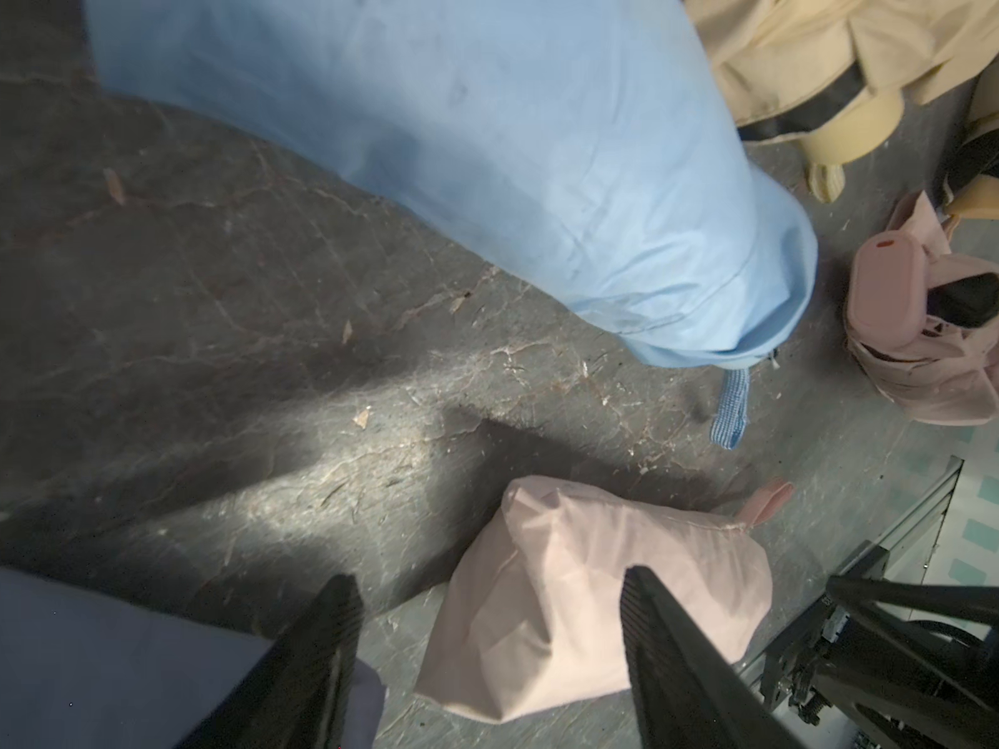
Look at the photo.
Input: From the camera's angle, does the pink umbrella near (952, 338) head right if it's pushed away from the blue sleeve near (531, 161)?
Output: yes
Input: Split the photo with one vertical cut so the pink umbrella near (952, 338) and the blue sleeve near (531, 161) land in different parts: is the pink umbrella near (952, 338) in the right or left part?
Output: right
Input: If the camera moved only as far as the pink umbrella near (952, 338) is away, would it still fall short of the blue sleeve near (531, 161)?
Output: no
